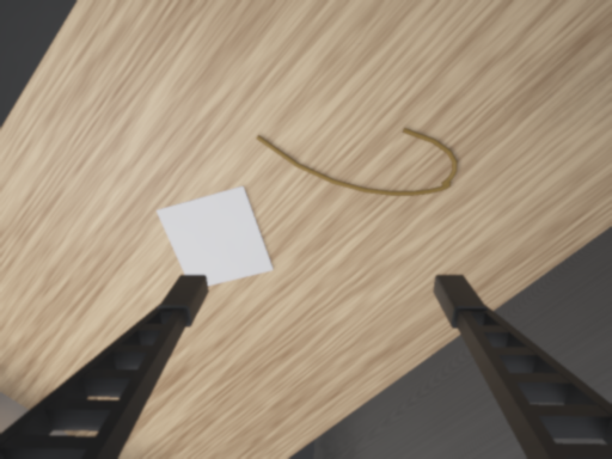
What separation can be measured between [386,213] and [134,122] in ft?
0.928

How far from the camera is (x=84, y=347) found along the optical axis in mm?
491

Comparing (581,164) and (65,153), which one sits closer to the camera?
(581,164)

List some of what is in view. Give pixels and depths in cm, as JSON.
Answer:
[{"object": "tile", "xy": [216, 237], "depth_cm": 42.1}]

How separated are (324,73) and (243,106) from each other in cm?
8.7

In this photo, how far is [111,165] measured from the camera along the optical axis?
1.315ft

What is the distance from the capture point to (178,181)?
15.86 inches

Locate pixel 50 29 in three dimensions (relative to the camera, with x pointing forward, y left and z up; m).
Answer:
(0.941, 0.651, 0.511)

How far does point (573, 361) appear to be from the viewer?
1.954 feet

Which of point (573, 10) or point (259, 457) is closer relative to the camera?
point (573, 10)

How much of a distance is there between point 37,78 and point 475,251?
0.495 meters

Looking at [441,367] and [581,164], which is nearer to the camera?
[581,164]

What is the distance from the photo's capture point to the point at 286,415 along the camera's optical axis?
514mm

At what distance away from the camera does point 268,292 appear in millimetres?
446

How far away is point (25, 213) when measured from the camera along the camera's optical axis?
1.401 ft

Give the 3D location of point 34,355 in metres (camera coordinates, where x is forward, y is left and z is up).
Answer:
(0.501, 0.370, -0.171)

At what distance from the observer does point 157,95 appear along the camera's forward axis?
1.221 feet
